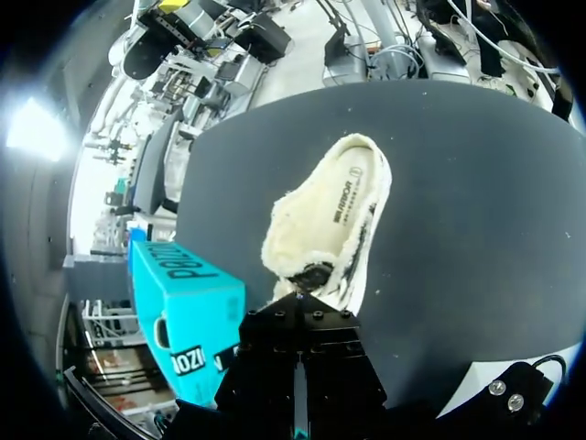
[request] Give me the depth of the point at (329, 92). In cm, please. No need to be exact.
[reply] ~28 centimeters
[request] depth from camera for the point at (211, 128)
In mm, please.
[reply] ~502 millimeters
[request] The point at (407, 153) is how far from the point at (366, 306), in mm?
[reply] ~201 millimeters
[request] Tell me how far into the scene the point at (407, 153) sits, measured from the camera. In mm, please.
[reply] ~205 millimeters
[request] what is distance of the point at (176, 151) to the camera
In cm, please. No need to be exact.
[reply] ~233 centimeters
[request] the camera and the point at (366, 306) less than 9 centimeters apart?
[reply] No
